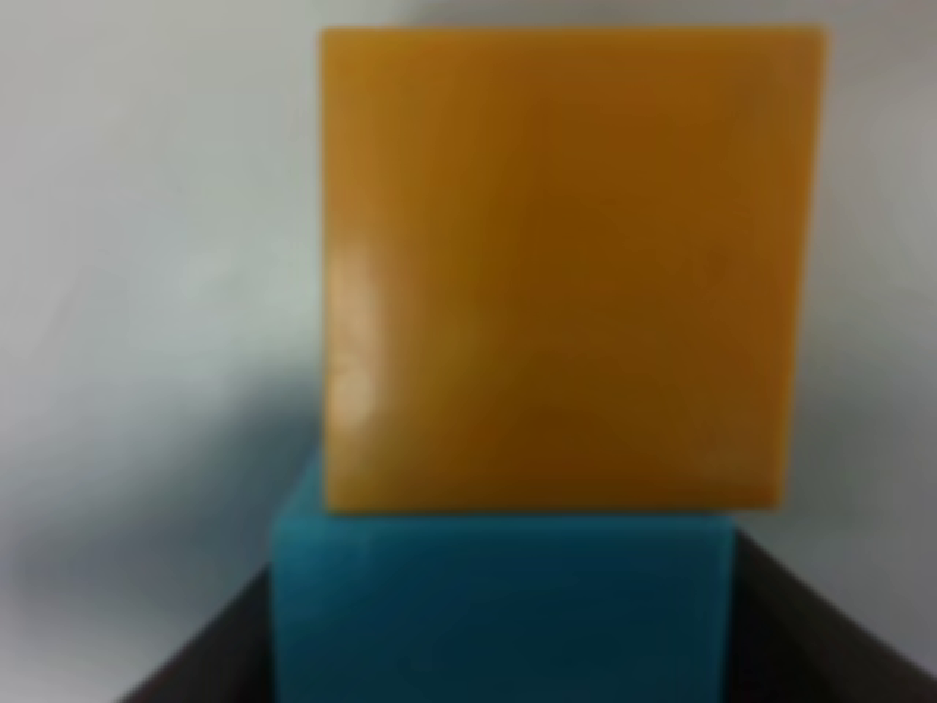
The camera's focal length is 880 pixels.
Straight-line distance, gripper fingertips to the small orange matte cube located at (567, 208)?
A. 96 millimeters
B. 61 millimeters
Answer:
B.
